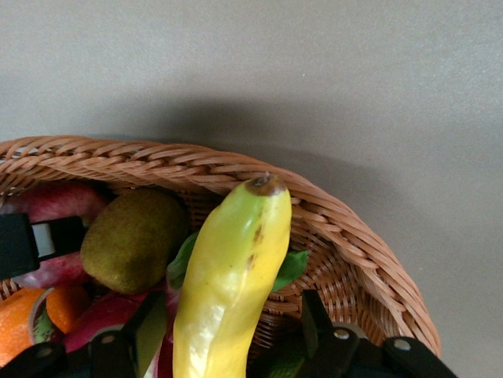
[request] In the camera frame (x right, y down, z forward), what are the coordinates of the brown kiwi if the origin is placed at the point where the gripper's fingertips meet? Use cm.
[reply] -6.0, -3.2, 1.6
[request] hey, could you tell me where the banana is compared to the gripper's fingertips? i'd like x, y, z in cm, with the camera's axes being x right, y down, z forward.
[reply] 0.1, -2.3, -4.2
